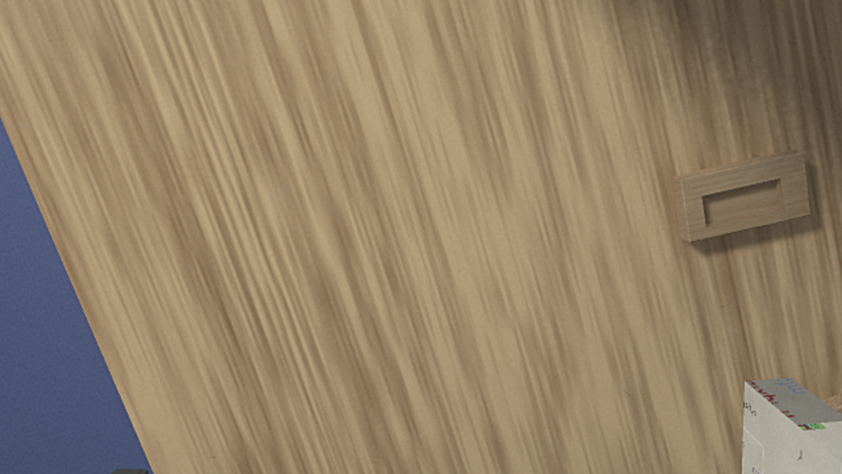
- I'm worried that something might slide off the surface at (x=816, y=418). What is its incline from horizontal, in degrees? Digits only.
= 90
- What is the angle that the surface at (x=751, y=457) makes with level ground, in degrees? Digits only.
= 90
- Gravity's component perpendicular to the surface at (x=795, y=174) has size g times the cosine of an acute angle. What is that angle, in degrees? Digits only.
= 0
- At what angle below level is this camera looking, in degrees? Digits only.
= 78
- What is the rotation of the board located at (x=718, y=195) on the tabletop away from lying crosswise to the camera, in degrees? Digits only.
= 13
